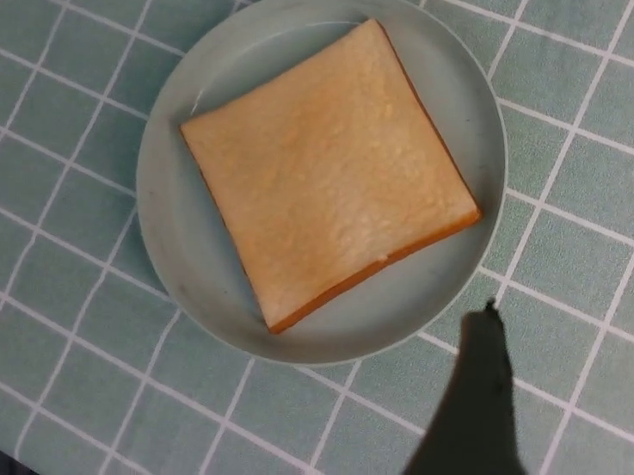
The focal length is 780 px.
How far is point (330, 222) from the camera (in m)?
0.373
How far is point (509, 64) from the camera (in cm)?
39.7
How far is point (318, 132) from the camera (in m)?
0.383
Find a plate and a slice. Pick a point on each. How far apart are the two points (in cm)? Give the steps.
Plate: pixel (281, 30), depth ≈ 42.2 cm
Slice: pixel (328, 168), depth ≈ 37.7 cm
Offset in the image plane ≈ 8.1 cm
Depth offset = 42.2 - 37.7 = 4.5 cm
Distance = √(offset in the image plane² + depth offset²) = √(8.1² + 4.5²) = 9.3 cm
